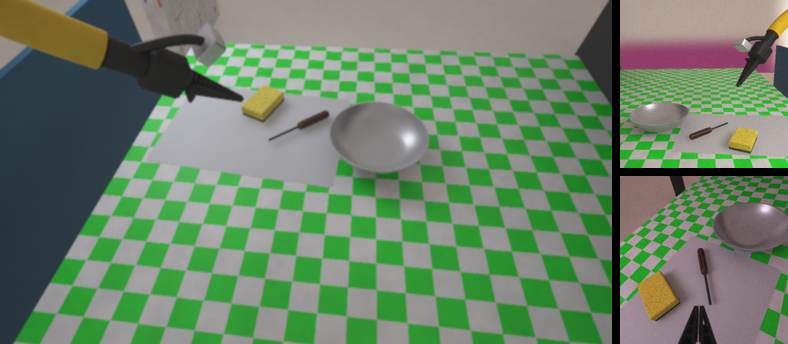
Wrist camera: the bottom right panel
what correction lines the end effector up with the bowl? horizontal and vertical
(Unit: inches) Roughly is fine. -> Approximately 6in to the right and 4in up.
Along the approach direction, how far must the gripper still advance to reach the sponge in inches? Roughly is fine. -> Around 5in to go.
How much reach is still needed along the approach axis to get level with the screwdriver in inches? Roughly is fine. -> 6in or so.
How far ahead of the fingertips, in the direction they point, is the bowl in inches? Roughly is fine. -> 10in.
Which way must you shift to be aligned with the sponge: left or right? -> Confirmed: left.
